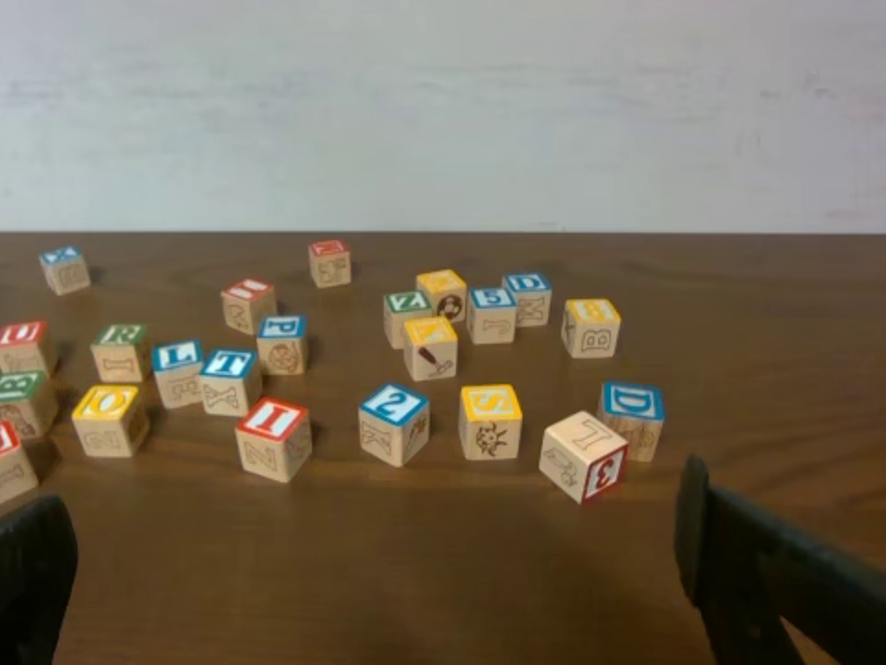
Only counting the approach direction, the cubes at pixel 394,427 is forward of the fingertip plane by 0.197m.
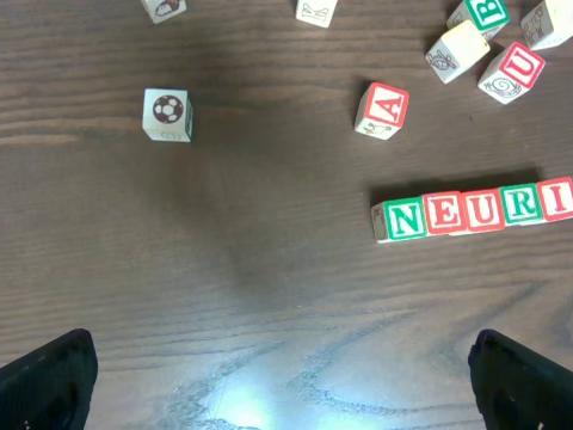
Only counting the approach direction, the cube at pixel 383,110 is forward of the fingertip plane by 0.223m.
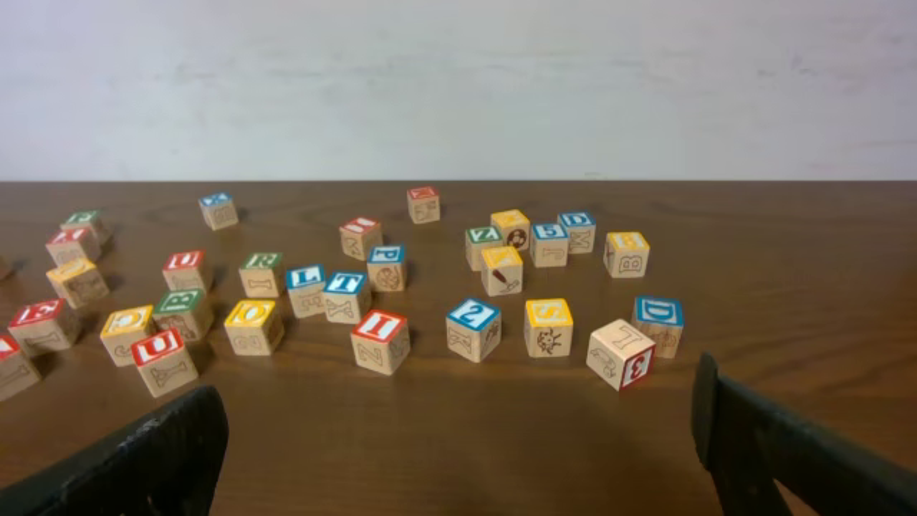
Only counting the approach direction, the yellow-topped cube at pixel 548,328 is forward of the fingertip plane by 0.201m.
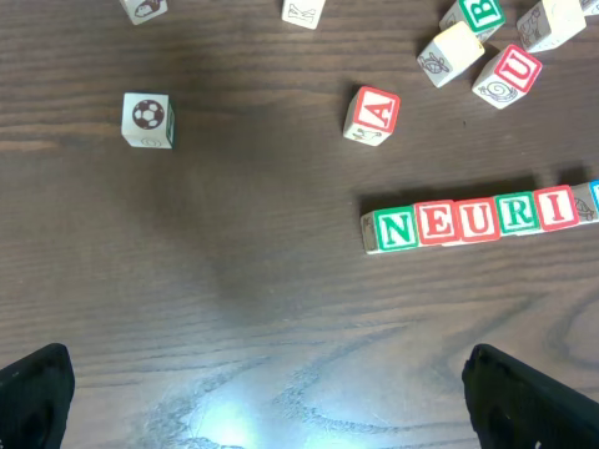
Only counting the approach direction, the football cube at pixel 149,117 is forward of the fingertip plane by 0.209m.
